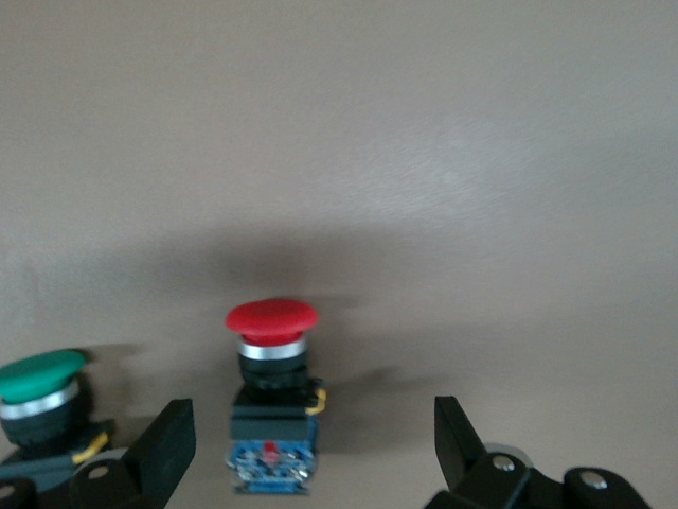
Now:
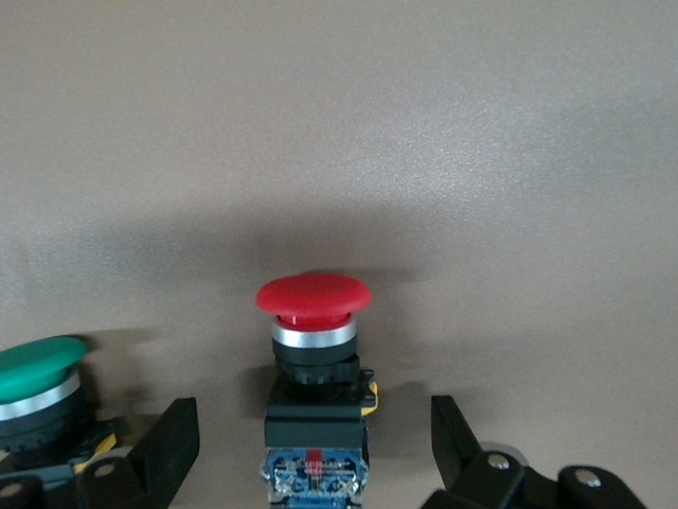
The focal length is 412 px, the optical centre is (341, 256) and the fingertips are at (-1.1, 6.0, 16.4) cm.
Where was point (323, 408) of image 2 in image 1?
[278, 408]
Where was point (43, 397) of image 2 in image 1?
[49, 399]
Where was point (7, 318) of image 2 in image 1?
[18, 334]
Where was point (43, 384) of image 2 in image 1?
[49, 389]
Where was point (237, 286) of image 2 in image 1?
[213, 309]
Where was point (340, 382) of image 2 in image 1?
[291, 387]
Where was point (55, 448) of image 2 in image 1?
[57, 442]
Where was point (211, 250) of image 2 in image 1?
[191, 279]
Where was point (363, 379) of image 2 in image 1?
[311, 385]
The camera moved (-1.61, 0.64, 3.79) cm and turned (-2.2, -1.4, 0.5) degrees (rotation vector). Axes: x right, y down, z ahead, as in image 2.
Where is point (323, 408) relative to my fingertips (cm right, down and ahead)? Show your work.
Same point in image 1: (278, 408)
Lens distortion: small
With the camera's turn undone = (278, 408) rotated by (2.2, 1.4, -0.5) degrees = (290, 390)
Parallax in x = 290 - 323 = -33 px
Pixels from centre = 290 - 341 = -51 px
Depth = (focal length * move right - pixels from centre * move ahead) / parallax = (412 * (-1.61) - (-51) * 3.79) / (-33) = (-663.32 - (-193.29)) / (-33) = -470.03 / (-33) = 14.2 cm
Right of the camera = (x - centre x) * depth / focal length = (323 - 341) * 14.2 / 412 = -0.6 cm
Down from the camera = (y - centre y) * depth / focal length = (408 - 256) * 14.2 / 412 = 5.2 cm
Offset = (right, down, depth) - fingertips = (-0.6, 5.2, 14.2) - (-1.1, 6.0, 16.4) = (0.5, -0.8, -2.2) cm
Between the fingers? yes
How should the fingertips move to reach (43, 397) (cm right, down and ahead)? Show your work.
Same point in image 1: (49, 399)
Lens distortion: small
With the camera's turn undone = (49, 399) rotated by (2.2, 1.4, -0.5) degrees = (68, 382)
Parallax in x = 68 - 43 = 25 px
Pixels from centre = 68 - 341 = -273 px
Depth = (focal length * move right - pixels from centre * move ahead) / parallax = (412 * (-1.61) - (-273) * 3.79) / 25 = (-663.32 - (-1034.67)) / 25 = 371.35 / 25 = 14.9 cm
Right of the camera: about -10.9 cm
Down from the camera: about 5.2 cm
Offset = (right, down, depth) - fingertips = (-10.9, 5.2, 14.9) - (-1.1, 6.0, 16.4) = (-9.8, -0.8, -1.5) cm
Between the fingers? no
